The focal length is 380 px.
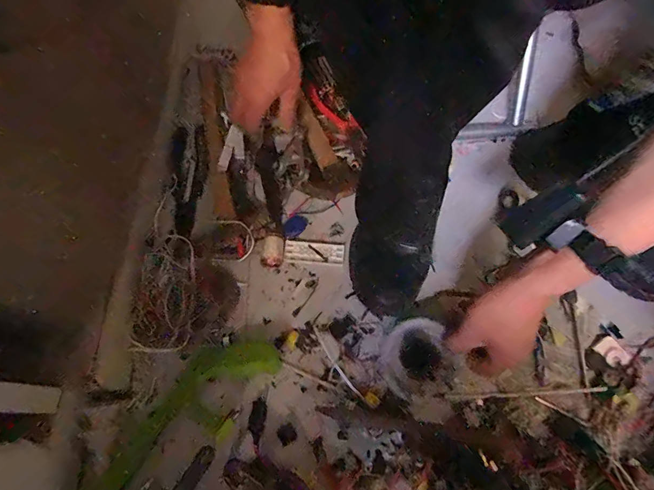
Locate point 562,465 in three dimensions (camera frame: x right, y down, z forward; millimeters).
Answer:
(264, 247, 434)

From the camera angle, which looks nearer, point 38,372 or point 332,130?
point 38,372

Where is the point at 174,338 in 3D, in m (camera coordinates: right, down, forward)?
(-0.193, 0.118, 0.474)

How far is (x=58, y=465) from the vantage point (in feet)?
1.262

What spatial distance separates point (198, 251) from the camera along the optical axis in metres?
0.524

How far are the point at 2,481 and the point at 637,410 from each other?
0.682 m

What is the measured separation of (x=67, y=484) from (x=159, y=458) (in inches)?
3.43

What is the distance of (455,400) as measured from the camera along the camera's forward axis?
0.459 metres

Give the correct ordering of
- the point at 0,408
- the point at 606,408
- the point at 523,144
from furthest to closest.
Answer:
the point at 523,144, the point at 606,408, the point at 0,408

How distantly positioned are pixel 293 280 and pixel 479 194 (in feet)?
1.029

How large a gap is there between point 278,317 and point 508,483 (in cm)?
32.2

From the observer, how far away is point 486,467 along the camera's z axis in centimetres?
42.5

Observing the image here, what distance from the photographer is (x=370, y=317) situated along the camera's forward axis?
0.505 m

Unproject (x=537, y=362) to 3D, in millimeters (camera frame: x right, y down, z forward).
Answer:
(264, 148, 485)

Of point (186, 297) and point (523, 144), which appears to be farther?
point (523, 144)

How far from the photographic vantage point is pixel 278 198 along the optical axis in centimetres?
58.8

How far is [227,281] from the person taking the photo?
52.0 cm

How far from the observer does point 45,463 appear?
38.0 centimetres

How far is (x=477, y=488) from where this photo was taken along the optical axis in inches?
16.23

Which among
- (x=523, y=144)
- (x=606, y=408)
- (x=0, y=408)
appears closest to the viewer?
(x=0, y=408)

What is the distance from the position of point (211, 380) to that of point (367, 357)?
0.195 m

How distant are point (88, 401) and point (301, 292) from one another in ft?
0.905
